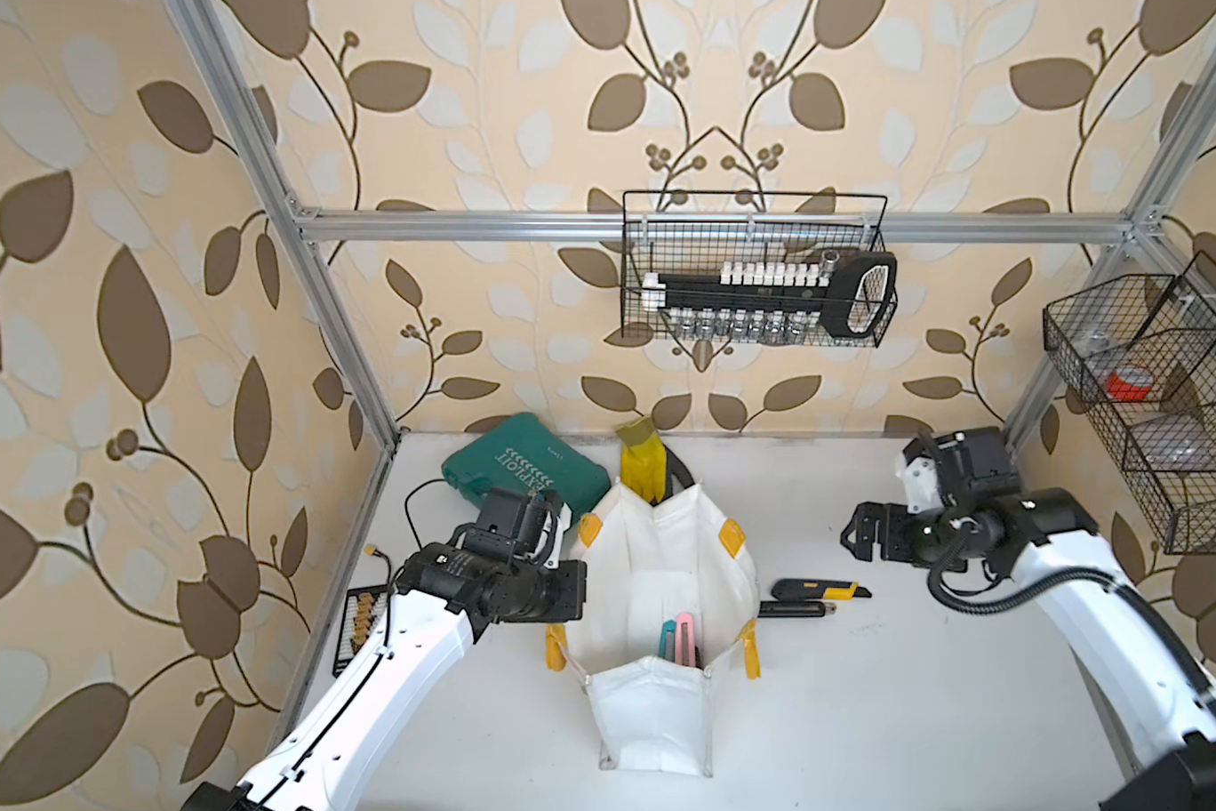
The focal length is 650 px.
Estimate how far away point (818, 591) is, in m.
0.99
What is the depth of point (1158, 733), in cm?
43.7
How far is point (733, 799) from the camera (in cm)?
82.8
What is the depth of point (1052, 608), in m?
0.53
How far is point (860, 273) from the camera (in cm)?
82.9
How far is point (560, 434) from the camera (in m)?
1.24
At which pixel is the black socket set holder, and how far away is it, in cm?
(780, 300), 86.0 cm
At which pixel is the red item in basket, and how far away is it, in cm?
(1116, 388), 82.1 cm
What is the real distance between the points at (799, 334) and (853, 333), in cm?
7.6
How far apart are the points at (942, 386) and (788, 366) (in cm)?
28.7
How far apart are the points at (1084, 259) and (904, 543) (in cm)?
61.2
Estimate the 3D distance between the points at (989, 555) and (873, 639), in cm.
42.4
